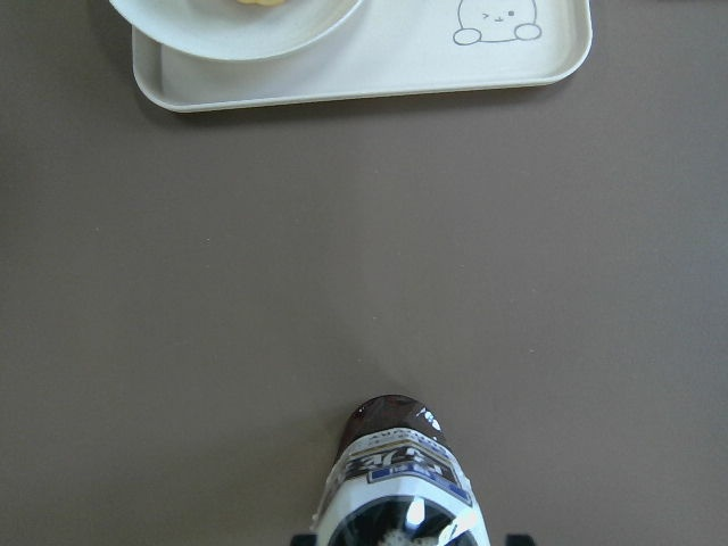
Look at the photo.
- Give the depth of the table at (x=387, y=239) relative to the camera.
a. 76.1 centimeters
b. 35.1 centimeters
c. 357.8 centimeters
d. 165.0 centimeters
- b. 35.1 centimeters
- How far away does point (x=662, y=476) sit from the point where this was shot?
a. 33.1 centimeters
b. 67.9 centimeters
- a. 33.1 centimeters
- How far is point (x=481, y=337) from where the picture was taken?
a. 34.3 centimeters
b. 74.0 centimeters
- a. 34.3 centimeters
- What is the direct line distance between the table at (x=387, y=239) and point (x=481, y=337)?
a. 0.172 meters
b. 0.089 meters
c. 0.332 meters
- b. 0.089 meters
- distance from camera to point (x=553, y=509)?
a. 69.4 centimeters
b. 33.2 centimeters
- b. 33.2 centimeters
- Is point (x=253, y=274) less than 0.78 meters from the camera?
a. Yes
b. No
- a. Yes
